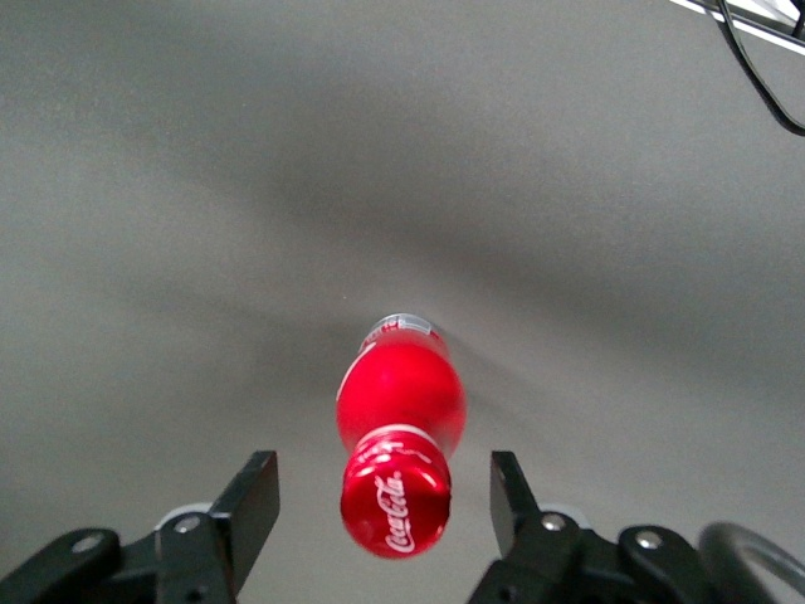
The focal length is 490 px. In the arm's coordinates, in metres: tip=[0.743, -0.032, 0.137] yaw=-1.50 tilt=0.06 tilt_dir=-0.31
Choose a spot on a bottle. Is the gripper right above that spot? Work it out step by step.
Bottle: at (400, 408)
Where the gripper would land: (377, 469)
Gap right in the image ≈ 0.007 m
Gap up in the image ≈ 0.019 m
Image right, in the arm's axes = (cos(yaw), sin(yaw)) = (cos(-1.50), sin(-1.50)) = (0.071, -0.997)
Image up, in the arm's axes = (-sin(yaw), cos(yaw)) = (0.997, 0.071)
Move = gap right × image right + gap up × image up = 0.007 × (0.071, -0.997) + 0.019 × (0.997, 0.071) = (0.019, -0.006) m
Goal = tip + move = (0.743, -0.032) + (0.019, -0.006) = (0.762, -0.038) m
Length of the move = √(0.019² + (-0.006)²) = 0.01992 m
Lined up (within 0.02 m)? 0.01992 < 0.02, so yes
